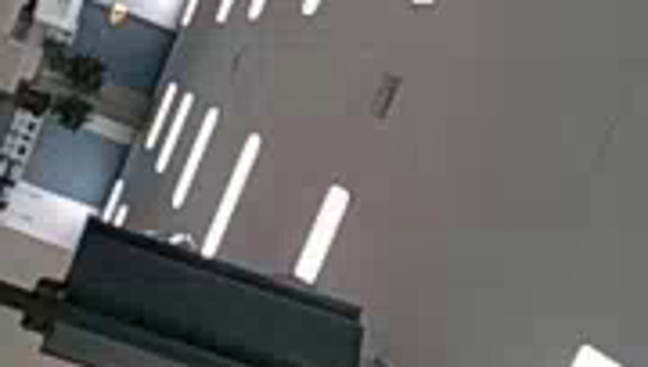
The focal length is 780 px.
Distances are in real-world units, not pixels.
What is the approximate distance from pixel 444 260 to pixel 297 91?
2.854 meters

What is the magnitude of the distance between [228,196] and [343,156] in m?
1.973

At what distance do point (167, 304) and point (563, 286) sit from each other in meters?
1.476

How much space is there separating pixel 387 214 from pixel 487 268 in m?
0.929

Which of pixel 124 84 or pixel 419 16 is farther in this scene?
pixel 124 84

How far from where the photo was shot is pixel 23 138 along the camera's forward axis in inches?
342.05

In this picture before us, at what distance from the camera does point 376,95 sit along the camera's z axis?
460.8 centimetres

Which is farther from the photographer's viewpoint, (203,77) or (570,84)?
(203,77)

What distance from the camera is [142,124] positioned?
956.0 cm

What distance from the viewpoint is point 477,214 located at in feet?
10.768

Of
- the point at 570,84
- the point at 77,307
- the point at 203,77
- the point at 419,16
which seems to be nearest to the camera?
the point at 77,307

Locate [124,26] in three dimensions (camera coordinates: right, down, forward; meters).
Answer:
(-2.485, -1.954, 9.362)

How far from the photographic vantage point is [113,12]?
9282 mm

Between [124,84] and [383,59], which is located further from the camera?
[124,84]

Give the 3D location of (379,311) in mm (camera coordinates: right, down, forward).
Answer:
(233, 581, 3718)

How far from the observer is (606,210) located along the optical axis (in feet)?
8.714

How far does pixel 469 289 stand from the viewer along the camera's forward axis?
316.3cm

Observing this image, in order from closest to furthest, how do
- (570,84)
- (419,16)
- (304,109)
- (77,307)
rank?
(77,307) → (570,84) → (419,16) → (304,109)

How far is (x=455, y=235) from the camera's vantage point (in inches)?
132.54

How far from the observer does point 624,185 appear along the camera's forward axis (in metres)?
2.633

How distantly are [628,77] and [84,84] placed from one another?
7.490 metres

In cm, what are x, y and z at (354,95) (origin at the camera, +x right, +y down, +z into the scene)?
(16.6, -55.0, 491.2)

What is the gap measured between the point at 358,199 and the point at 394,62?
0.841m
